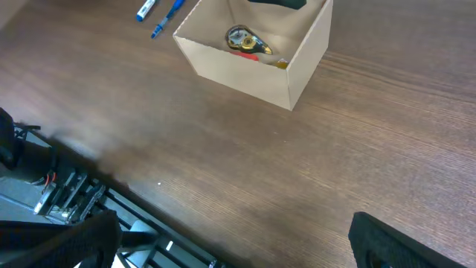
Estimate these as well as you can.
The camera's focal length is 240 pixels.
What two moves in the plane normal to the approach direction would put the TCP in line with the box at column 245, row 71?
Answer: right 1.2 centimeters / up 1.0 centimeters
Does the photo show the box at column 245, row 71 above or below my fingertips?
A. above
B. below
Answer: A
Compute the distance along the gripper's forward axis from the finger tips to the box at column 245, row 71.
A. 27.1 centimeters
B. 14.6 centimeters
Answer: A
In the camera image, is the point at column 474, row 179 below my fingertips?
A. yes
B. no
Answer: B
